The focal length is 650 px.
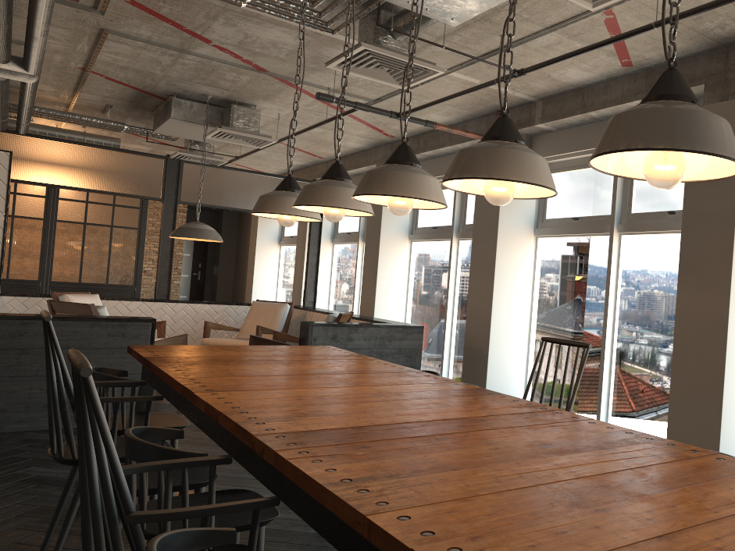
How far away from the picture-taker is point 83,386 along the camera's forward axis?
1.58m

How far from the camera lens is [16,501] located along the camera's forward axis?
395 centimetres

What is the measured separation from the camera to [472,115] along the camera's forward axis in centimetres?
697

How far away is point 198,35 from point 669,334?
177 inches

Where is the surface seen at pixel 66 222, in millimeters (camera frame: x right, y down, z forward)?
(-3924, -714, 10528)

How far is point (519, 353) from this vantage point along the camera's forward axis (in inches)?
259

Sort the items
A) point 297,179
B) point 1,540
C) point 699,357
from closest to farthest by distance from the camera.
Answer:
point 1,540, point 699,357, point 297,179

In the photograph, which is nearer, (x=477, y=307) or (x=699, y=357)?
(x=699, y=357)

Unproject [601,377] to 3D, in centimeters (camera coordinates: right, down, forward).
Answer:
(205, 92, 552)

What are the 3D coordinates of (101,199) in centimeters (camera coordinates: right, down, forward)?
(-356, -107, 1068)

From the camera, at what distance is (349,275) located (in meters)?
11.1

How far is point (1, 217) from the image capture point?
6.53m

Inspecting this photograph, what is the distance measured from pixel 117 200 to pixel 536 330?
6.80 m

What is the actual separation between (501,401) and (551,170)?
446 centimetres

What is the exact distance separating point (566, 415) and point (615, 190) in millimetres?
3748

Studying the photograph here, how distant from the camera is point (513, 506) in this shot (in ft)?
4.39

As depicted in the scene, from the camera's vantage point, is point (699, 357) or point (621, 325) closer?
point (699, 357)

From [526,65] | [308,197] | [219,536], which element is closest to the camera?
[219,536]

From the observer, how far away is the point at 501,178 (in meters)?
1.82

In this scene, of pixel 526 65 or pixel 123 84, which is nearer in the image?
pixel 526 65

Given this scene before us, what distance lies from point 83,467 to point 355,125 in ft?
22.7

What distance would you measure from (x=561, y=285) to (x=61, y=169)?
6.52 metres

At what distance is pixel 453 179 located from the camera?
190cm
